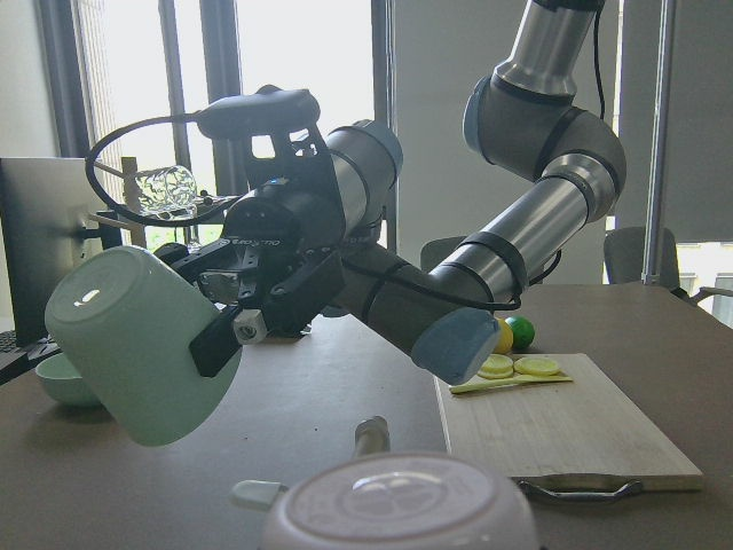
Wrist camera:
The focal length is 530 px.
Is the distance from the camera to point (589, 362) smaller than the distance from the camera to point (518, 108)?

no

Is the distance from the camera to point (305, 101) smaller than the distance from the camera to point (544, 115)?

yes

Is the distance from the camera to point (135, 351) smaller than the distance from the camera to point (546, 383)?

yes

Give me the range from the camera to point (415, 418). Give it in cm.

The camera's distance to point (415, 418) comes out to 67 cm.

